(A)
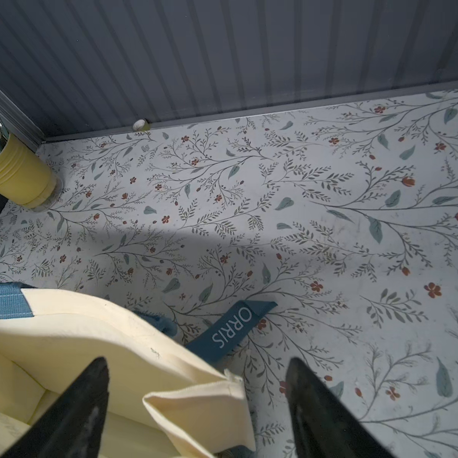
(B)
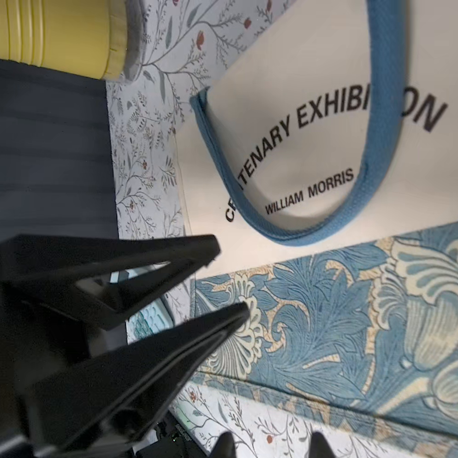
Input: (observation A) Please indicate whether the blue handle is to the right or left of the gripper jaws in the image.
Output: left
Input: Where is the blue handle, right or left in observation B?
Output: right
